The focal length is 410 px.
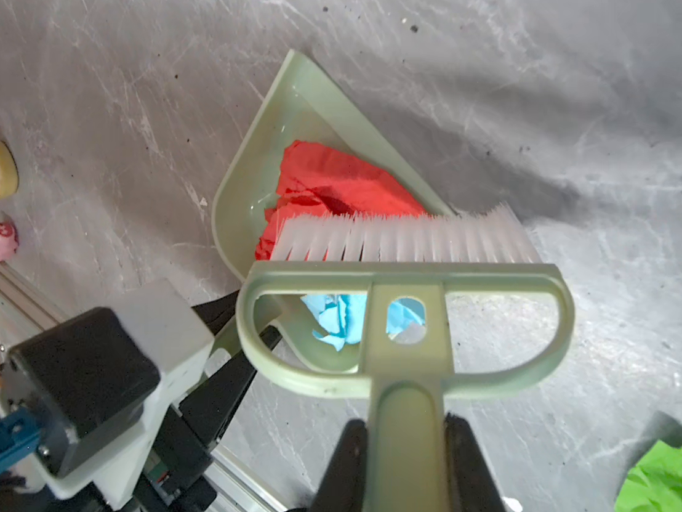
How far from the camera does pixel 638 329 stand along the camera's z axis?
150mm

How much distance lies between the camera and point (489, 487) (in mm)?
67

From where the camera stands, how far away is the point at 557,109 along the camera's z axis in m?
0.142

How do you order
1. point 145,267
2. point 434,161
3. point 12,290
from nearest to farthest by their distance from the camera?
point 434,161
point 145,267
point 12,290

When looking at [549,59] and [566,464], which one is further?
[566,464]

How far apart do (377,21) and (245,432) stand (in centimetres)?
29.7

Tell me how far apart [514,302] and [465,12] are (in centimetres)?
11.7

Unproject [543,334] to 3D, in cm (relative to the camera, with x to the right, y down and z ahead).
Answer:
(8.9, 3.2, 17.5)

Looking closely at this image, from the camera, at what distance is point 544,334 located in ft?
0.574

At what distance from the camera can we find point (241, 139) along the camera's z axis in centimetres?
25.4

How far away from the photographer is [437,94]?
0.557ft

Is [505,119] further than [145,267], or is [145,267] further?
[145,267]

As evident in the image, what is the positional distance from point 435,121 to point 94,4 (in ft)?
0.891

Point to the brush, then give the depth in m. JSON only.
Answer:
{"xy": [405, 286], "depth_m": 0.115}

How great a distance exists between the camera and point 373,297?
11.7 cm

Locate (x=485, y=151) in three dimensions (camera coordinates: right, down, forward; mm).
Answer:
(61, -42, 165)

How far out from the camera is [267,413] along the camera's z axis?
12.79 inches

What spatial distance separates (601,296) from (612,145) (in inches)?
2.23
